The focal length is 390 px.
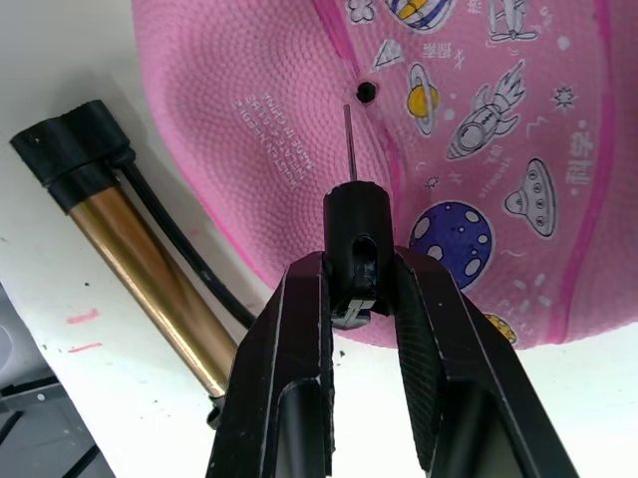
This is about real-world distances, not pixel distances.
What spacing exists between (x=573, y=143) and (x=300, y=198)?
0.236 ft

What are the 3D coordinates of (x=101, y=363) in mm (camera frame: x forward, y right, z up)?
(252, -140, -82)

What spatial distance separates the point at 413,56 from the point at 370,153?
0.090 ft

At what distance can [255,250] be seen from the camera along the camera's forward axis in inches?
5.02

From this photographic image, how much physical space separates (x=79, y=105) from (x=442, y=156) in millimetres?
189

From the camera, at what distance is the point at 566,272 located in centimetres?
8.8

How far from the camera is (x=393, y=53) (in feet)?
0.33

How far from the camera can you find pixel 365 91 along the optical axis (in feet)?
0.35

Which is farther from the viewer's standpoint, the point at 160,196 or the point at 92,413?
the point at 92,413

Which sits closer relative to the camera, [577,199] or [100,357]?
[577,199]

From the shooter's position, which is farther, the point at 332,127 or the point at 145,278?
the point at 145,278

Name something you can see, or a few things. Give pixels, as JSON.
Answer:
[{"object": "thin metal needle", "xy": [350, 144]}]

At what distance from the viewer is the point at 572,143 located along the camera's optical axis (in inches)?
3.24

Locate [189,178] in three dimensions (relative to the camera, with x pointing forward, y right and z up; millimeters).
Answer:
(120, -39, 18)

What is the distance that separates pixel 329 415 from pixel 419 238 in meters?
0.06

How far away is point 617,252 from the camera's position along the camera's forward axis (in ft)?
0.27

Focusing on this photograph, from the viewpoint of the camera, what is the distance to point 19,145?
18.5cm

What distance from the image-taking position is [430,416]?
64mm
